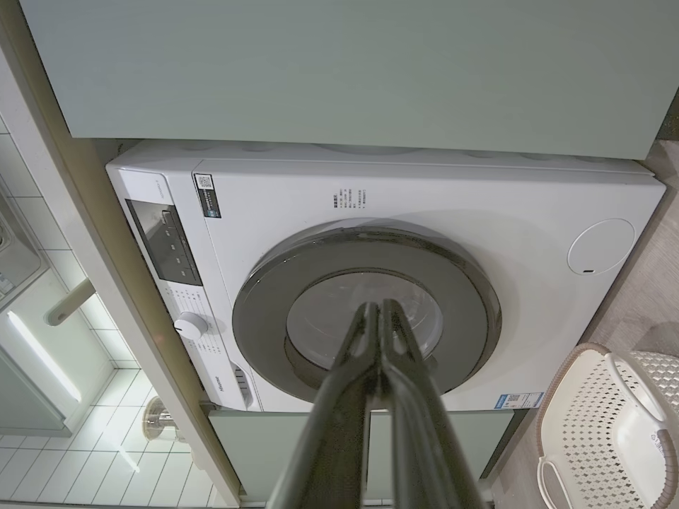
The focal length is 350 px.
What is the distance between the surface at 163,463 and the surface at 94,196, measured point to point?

48.0 inches

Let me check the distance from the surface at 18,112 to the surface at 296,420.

30.5 inches

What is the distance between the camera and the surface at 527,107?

16.3 inches

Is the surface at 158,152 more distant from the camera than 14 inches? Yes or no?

Yes

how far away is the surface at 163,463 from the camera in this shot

52.9 inches

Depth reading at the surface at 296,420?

33.8 inches

